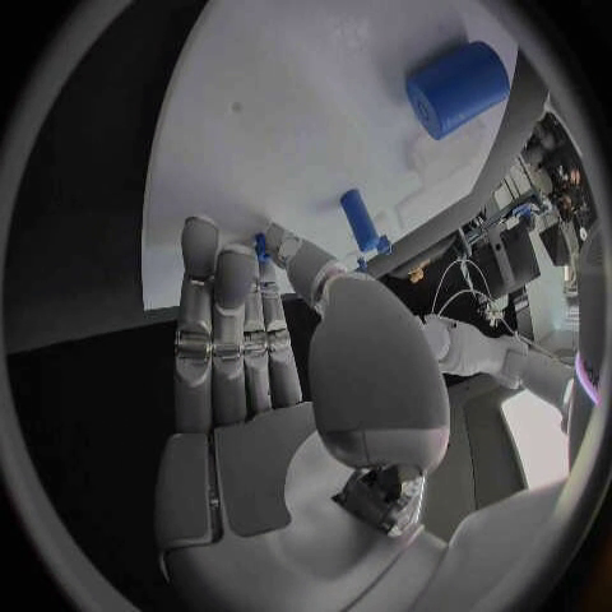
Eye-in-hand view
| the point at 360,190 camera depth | 131mm |
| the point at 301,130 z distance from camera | 67mm |
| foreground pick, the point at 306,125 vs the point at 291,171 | the point at 306,125 |
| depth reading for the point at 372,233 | 110mm |
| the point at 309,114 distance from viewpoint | 60mm |
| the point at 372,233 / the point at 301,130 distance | 72mm |
